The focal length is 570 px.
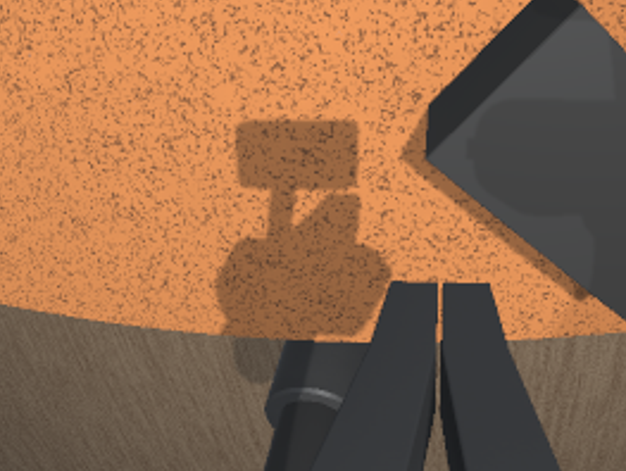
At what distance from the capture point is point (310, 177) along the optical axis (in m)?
0.387

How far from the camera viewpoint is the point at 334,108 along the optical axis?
35.6 cm

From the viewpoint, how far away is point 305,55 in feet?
1.119

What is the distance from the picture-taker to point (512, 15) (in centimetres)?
30.0

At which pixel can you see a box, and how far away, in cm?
(589, 160), 25.8 cm

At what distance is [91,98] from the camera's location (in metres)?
0.392
